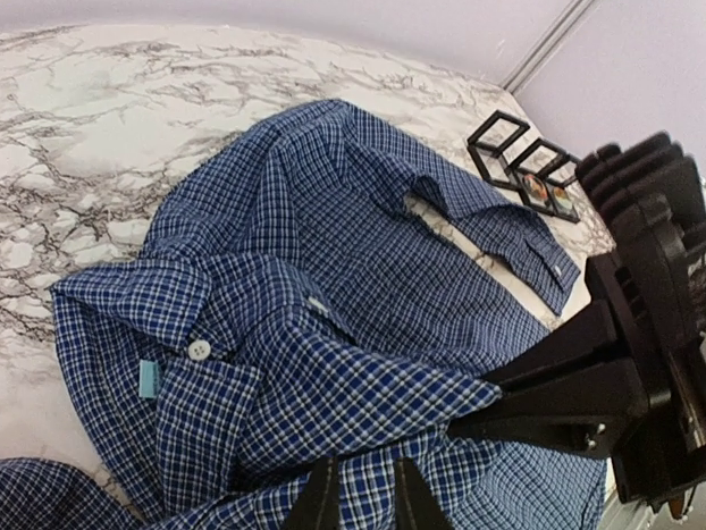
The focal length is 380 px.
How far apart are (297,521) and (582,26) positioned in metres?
0.905

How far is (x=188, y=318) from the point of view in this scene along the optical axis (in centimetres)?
18.4

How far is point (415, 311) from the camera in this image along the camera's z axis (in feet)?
1.037

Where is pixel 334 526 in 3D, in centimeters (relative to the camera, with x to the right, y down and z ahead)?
(-0.5, 6.2, 7.7)

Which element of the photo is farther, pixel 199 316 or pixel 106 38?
pixel 106 38

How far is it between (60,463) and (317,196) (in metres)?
0.283

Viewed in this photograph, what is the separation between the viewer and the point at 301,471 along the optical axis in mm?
142

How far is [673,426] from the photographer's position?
3.87 inches

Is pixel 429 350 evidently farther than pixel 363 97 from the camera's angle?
No

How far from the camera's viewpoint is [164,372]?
0.176 meters

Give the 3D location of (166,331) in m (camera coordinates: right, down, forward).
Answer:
(-0.095, 0.033, 0.176)

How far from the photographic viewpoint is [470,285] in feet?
1.172

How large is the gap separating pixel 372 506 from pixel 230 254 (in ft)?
0.529

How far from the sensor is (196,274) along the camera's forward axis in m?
0.203

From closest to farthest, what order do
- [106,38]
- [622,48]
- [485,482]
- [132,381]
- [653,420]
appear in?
1. [653,420]
2. [132,381]
3. [485,482]
4. [106,38]
5. [622,48]

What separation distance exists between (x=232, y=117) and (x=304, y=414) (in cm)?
30.6

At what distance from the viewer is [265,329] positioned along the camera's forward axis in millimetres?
175

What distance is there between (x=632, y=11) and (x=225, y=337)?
859mm

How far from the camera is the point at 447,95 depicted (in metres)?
0.576

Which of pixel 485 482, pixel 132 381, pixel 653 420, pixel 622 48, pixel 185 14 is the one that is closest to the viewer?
pixel 653 420

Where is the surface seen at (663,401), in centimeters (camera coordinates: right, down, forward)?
(10.2, 4.4, 9.2)

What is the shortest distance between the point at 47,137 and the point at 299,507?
0.353 m
